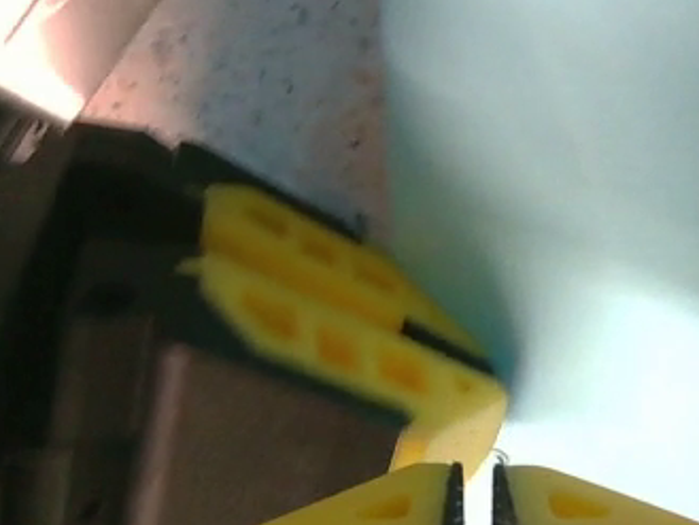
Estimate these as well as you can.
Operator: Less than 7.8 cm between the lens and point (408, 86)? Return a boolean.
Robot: False
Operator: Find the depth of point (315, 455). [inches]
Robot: 4.5 in or so.
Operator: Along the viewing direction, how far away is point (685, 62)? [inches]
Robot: Its depth is about 4.8 in.
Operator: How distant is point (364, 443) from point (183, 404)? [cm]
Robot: Close to 2.5 cm.
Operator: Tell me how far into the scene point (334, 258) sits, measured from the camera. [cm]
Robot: 15.4 cm, roughly.
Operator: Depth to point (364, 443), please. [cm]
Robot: 11.6 cm or so.
